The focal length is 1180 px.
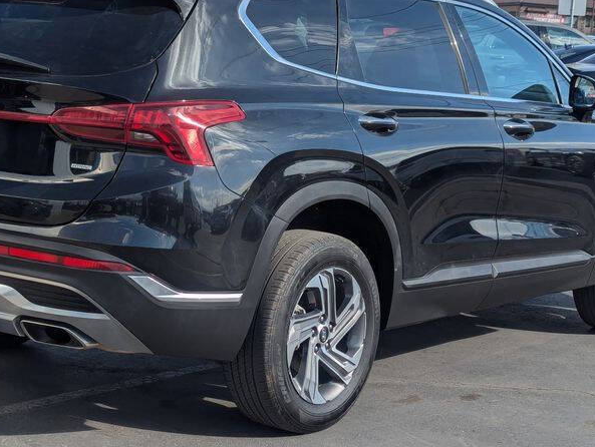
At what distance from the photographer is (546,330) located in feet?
22.7

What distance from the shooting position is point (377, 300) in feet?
16.1

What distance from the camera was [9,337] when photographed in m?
5.68

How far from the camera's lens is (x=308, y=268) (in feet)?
14.8

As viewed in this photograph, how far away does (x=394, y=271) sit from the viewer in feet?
16.4

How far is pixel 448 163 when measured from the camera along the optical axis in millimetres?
5231

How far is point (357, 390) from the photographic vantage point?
4.90m

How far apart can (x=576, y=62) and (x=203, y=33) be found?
16.5m

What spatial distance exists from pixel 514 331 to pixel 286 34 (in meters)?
2.87

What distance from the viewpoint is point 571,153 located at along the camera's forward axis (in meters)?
6.13

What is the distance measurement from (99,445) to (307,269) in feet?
3.41

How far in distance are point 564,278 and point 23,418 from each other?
2953 mm

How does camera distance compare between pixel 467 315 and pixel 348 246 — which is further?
pixel 467 315

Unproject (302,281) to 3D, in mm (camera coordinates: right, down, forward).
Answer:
(18, 218, 4488)

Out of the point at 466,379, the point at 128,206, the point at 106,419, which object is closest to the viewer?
the point at 128,206

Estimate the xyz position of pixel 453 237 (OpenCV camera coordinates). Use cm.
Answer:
(70, 6, 534)

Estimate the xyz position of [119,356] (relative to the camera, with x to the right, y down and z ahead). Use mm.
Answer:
(-867, 649, 5742)

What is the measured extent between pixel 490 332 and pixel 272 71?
2.81 meters

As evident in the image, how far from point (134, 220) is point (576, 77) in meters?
3.13

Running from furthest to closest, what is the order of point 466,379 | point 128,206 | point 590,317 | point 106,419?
point 590,317 > point 466,379 > point 106,419 > point 128,206

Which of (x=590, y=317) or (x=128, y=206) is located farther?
(x=590, y=317)

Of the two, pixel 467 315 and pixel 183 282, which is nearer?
pixel 183 282

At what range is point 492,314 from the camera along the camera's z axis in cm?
727
